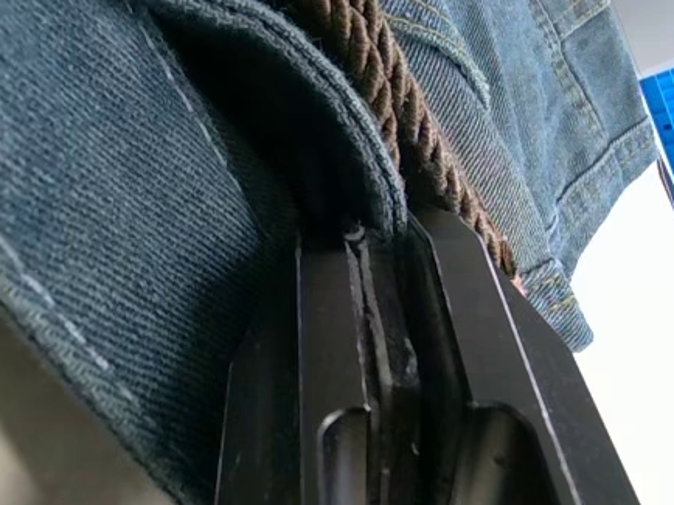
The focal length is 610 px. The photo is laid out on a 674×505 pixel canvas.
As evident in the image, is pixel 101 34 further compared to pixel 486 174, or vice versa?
pixel 486 174

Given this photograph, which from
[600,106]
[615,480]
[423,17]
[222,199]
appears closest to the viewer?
[615,480]

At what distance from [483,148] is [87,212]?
0.289 feet

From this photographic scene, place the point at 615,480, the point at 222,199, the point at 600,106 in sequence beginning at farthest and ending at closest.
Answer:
the point at 600,106 > the point at 222,199 > the point at 615,480

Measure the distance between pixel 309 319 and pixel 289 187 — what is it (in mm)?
28

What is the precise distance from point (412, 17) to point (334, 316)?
0.075 m

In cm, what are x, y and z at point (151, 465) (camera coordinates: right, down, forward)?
(-2.2, 2.5, 7.0)

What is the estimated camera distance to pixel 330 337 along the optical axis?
6.4 cm

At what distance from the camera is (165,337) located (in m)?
0.074

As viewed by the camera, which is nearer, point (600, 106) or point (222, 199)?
point (222, 199)

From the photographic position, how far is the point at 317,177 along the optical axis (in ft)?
0.288

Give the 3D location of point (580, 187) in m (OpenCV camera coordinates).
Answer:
(0.099, -0.027, 0.254)

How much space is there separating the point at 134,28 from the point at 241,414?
0.050 meters

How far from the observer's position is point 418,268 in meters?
0.077

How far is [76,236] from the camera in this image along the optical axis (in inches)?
2.71

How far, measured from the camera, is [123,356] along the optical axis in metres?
0.070

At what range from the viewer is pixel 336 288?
0.240 feet

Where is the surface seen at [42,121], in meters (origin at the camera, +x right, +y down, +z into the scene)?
(-0.033, -0.015, 0.068)

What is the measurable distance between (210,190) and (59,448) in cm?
3.7

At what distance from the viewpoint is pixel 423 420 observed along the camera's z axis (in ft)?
0.209

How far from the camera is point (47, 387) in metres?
0.068

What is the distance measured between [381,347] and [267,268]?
0.085ft
